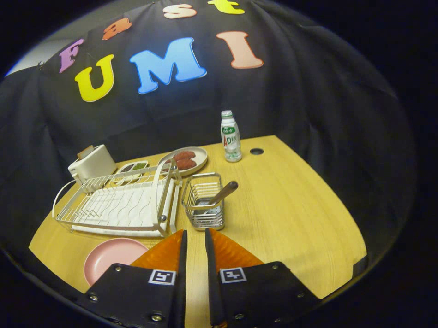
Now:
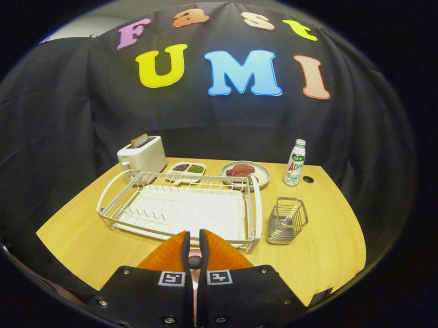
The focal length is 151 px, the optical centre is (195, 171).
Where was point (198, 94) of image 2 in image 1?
[131, 97]
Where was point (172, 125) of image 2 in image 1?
[116, 131]
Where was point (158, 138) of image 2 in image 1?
[101, 146]
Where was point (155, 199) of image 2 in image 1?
[100, 201]
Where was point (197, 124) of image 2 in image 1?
[136, 124]
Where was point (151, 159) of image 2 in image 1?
[96, 167]
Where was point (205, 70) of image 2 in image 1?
[132, 73]
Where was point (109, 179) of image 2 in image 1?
[74, 192]
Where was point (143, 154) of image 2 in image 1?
[86, 163]
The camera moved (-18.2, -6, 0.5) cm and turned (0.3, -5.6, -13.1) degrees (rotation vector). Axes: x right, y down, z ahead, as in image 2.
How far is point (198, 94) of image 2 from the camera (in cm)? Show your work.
Match in image 1: (131, 97)
Lens distortion: too large to triangulate
Estimated depth ≈ 65.8 cm
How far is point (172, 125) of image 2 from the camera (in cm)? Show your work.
Match in image 1: (116, 131)
Lens distortion: too large to triangulate
Estimated depth ≈ 77.7 cm
